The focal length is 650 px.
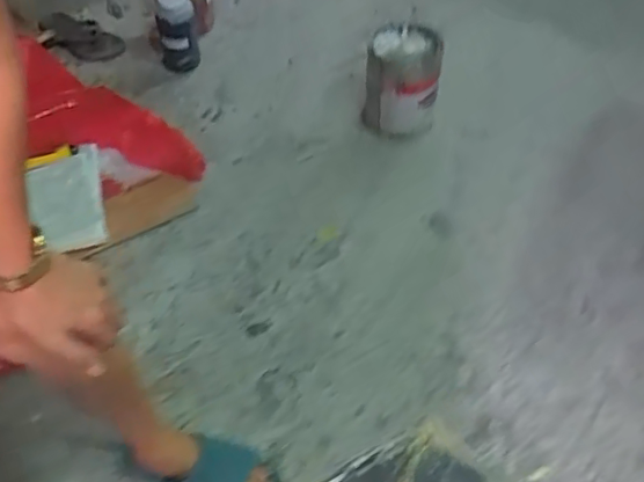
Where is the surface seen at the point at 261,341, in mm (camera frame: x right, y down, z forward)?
(-109, 179, 1156)

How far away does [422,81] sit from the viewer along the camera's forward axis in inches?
54.42

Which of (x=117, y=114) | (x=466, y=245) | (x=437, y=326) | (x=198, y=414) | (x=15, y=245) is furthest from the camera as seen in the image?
(x=117, y=114)

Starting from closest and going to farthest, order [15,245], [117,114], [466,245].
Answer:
[15,245]
[466,245]
[117,114]

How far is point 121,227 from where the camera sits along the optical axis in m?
1.300

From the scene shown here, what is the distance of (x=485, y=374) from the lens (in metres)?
1.096

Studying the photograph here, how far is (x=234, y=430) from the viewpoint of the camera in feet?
3.323

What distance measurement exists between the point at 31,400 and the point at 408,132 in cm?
92.9

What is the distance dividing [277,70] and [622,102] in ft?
2.975

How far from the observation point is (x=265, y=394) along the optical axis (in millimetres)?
1088

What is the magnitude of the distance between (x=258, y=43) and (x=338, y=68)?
0.794 feet

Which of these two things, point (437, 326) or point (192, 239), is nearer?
point (437, 326)

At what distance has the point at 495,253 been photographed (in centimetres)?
128.6

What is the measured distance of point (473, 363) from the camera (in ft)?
3.642

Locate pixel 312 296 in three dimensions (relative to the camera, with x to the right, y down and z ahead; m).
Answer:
(-0.019, 0.104, 1.222)

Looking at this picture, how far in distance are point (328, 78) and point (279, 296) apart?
63.0 centimetres

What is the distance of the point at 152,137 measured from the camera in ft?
4.689

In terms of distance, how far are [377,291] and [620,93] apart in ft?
3.241

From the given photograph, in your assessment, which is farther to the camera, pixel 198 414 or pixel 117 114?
pixel 117 114

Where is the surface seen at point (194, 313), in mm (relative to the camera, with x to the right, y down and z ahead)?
(-236, 133, 1194)

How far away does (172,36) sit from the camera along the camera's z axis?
4.994 ft

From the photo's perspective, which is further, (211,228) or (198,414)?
(211,228)

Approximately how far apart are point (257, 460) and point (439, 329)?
1.284 ft
